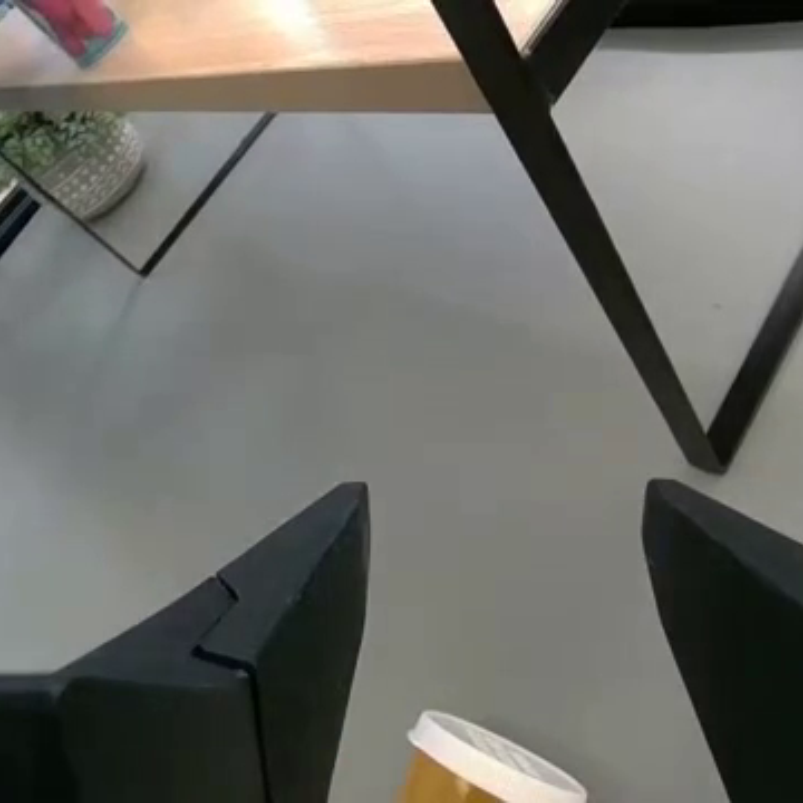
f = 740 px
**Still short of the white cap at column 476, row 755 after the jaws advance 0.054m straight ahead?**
No.

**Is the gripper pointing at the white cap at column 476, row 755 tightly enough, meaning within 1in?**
No.

